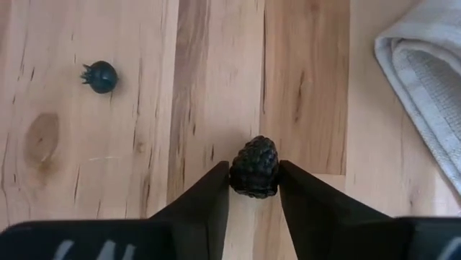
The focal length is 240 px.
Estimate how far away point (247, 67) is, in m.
0.119
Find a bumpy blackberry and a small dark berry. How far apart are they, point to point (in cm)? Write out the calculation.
Bumpy blackberry: at (253, 167), depth ≈ 9.9 cm
Small dark berry: at (100, 76), depth ≈ 11.1 cm
Offset in the image plane ≈ 8.3 cm
Depth offset = 11.1 − 9.9 = 1.2 cm
Total distance = √(offset in the image plane² + depth offset²) = √(8.3² + 1.2²) = 8.4 cm
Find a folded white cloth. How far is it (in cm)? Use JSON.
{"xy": [425, 86], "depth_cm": 10.7}
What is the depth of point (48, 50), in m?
0.120
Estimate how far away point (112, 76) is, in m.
0.113
